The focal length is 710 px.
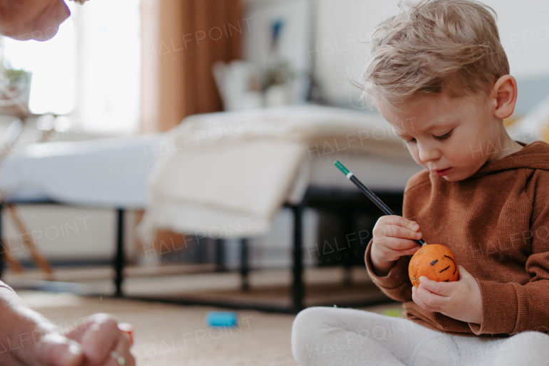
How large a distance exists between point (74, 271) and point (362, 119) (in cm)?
221

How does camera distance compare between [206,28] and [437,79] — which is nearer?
[437,79]

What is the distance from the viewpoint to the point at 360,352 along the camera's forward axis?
2.93 ft

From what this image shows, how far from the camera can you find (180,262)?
13.6 ft

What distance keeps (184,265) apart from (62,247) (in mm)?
661

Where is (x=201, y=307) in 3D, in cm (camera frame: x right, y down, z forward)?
(-21, 36, 207)

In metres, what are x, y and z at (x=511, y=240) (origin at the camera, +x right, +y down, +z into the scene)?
(0.28, 0.07, 0.83)

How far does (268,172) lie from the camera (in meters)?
1.80

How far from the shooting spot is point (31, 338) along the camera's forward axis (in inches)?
25.1

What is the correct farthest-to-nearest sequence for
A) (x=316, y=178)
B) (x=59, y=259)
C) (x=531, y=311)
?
1. (x=59, y=259)
2. (x=316, y=178)
3. (x=531, y=311)

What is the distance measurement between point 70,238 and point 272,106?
1.32 m

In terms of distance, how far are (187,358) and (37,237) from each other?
2644 millimetres

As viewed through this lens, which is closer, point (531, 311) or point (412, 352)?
point (531, 311)

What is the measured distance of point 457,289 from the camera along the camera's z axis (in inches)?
30.2

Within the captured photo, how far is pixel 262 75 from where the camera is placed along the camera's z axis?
4.19 m

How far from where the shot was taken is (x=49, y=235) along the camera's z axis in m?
3.77

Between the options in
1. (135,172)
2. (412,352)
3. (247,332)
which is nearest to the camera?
(412,352)

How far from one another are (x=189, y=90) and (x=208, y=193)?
8.01 ft

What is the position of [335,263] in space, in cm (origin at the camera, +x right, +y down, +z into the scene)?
(29, 38, 334)

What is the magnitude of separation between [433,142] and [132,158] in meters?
1.48

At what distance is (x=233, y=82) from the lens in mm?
4208

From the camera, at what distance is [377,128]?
6.31 ft

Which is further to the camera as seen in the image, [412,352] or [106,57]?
[106,57]
